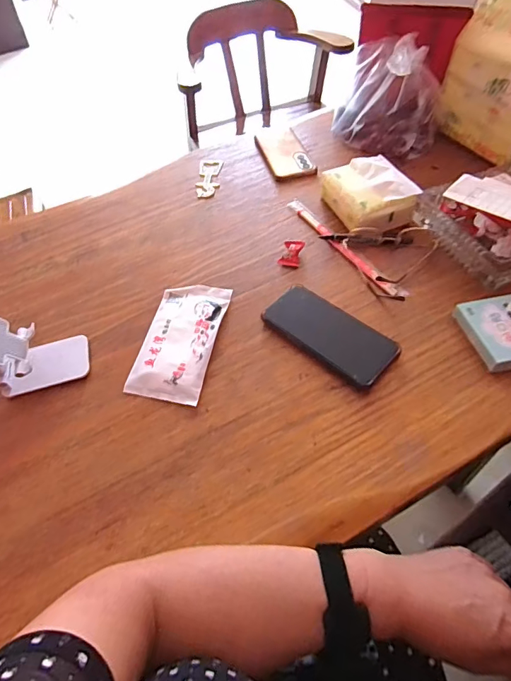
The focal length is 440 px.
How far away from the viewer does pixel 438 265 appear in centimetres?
62.8

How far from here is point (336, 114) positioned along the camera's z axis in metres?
0.824

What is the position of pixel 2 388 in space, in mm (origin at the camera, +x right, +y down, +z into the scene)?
(-309, 56, 518)

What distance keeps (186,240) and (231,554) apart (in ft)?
1.493

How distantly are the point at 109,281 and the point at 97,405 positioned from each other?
206 mm

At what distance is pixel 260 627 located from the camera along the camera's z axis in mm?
361

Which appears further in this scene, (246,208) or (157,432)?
(246,208)

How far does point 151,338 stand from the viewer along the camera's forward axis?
22.02 inches

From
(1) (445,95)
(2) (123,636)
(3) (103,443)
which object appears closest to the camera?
(2) (123,636)

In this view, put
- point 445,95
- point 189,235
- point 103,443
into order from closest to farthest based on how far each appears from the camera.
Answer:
point 103,443, point 189,235, point 445,95

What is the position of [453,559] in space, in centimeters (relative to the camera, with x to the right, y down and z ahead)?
(16.9, 18.6, 43.3)

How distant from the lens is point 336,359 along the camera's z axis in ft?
1.748

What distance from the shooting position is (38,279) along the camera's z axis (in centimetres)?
64.5

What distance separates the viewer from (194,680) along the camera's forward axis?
29.5 centimetres

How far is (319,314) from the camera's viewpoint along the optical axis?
57.8cm

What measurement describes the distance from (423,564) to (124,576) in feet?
0.844

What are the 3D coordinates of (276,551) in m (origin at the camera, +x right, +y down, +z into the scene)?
(0.015, 0.175, 0.406)

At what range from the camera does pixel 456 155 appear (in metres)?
0.773

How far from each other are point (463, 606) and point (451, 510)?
82.0 centimetres

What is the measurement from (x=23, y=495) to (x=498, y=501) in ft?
2.261

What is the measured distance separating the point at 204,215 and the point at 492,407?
483 mm

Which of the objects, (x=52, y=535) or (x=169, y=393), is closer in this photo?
(x=52, y=535)

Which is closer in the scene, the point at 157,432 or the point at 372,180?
the point at 157,432
